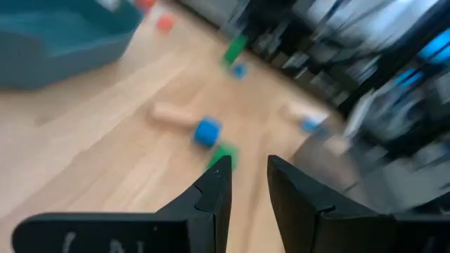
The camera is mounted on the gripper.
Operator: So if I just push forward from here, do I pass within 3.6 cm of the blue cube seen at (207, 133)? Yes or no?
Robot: No.
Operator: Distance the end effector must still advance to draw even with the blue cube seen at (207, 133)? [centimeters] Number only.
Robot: 18.5
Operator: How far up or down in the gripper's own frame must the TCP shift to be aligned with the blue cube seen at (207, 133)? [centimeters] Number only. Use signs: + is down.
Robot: 5.4
